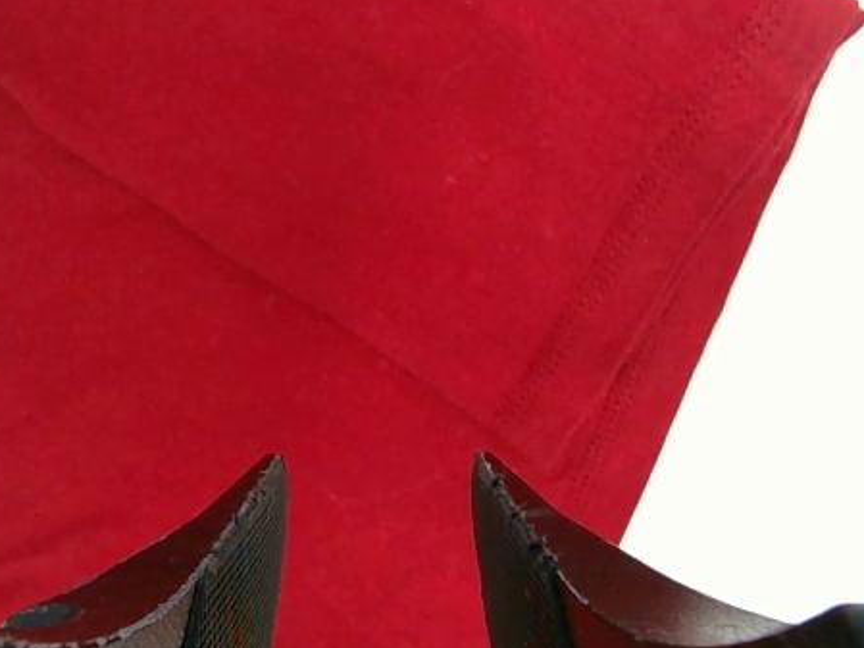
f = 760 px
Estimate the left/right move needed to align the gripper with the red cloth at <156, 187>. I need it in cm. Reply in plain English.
6.6 cm left, roughly.
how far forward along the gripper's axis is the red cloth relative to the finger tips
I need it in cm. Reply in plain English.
9.6 cm from the fingertips.
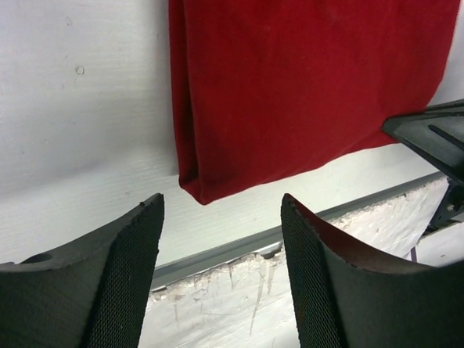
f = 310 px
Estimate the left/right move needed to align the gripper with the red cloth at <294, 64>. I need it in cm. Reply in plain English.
4.1 cm right, roughly.
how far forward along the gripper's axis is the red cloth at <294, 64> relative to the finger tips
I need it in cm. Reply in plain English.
7.1 cm from the fingertips.
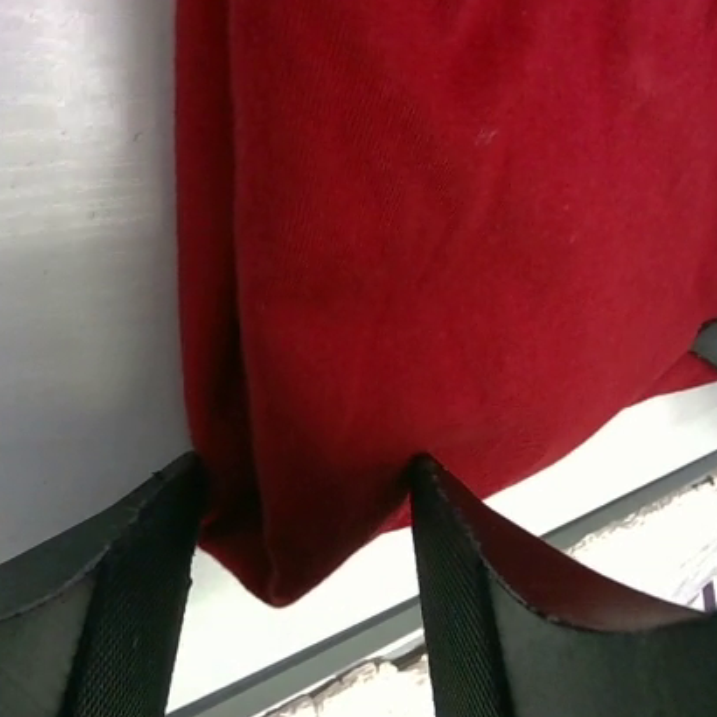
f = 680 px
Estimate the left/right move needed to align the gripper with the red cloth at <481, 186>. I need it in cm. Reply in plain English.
3.5 cm right, roughly.
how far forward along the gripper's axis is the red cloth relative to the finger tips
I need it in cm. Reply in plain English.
2.8 cm from the fingertips.
